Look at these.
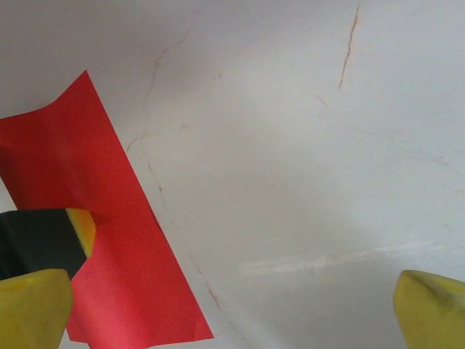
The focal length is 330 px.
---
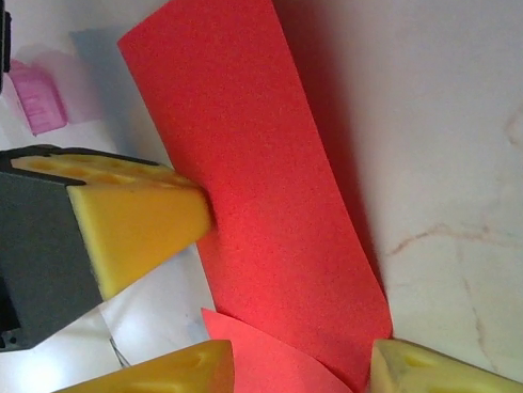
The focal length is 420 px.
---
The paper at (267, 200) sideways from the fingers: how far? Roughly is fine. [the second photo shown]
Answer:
left by 1 cm
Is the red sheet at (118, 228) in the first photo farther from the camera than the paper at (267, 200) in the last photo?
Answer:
yes
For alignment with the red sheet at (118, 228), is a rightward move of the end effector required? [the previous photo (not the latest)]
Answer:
no
